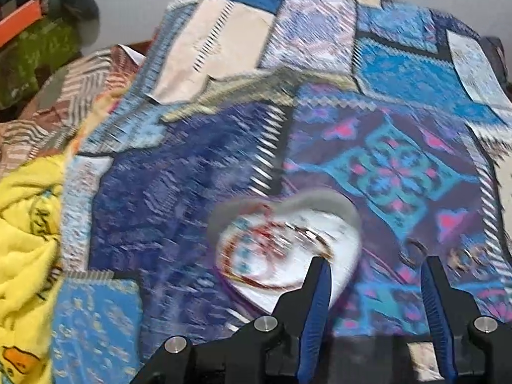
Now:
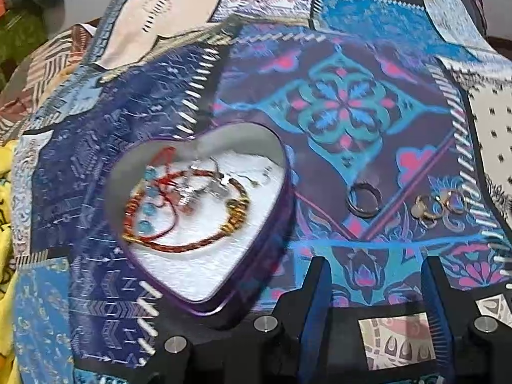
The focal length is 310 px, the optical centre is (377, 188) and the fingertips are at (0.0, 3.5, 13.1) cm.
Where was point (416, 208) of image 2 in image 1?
[451, 260]
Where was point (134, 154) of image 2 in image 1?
[229, 205]
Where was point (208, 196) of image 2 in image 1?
[297, 246]
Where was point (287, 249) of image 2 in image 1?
[355, 288]
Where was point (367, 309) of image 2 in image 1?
[415, 336]
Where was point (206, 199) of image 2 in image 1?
[296, 249]
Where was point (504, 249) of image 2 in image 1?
out of view
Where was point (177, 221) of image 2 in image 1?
[271, 264]
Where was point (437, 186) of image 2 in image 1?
[467, 242]
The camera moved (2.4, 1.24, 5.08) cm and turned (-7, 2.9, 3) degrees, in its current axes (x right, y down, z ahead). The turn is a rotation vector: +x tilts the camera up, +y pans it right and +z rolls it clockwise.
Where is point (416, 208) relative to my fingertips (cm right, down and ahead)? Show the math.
In image 1: (451, 260)
Lens distortion: too large to triangulate
Depth by eye ≈ 19.0 cm
Right of the camera = (x - centre x) * depth / focal length = (416 - 377) * 19.0 / 310 = 2.4 cm
Down from the camera = (y - centre y) * depth / focal length = (208 - 188) * 19.0 / 310 = 1.2 cm
Offset = (right, down, depth) - fingertips = (2.4, 1.2, 19.0) - (0.0, 3.5, 13.1) = (2.4, -2.3, 5.9) cm
Between the fingers? no
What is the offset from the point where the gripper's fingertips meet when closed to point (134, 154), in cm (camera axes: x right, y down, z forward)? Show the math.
In image 1: (229, 205)
Lens distortion: too large to triangulate
Depth by eye ≈ 12.5 cm
Right of the camera ≈ -12.8 cm
Down from the camera ≈ -1.8 cm
Offset = (right, down, depth) - fingertips = (-12.8, -1.8, 12.5) - (0.0, 3.5, 13.1) = (-12.8, -5.3, -0.6) cm
Between the fingers? no
